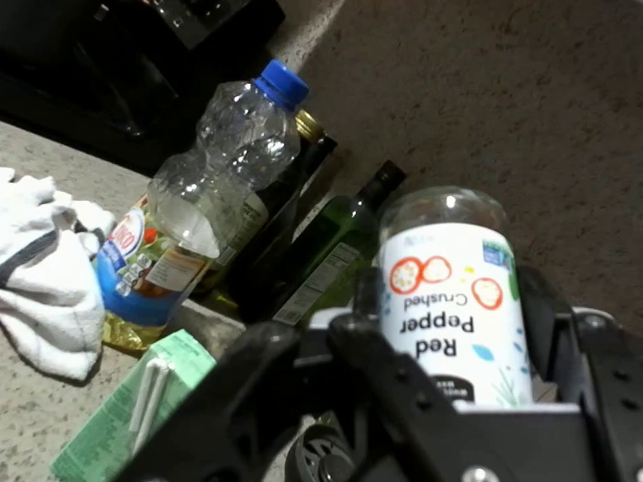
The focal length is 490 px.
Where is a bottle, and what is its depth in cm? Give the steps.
Location: (173, 235)
Endpoints: (155, 175), (236, 234)
Size in the image = sqrt((236 - 155)^2 + (234 - 175)^2) = 100 px
Physical size ≈ 9.0 cm
Depth = focal length * physical size / size in the image = 490 * 9.0 / 100 = 44.1 cm
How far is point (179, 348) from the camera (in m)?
0.306
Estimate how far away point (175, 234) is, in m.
0.411
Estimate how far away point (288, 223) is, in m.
0.712
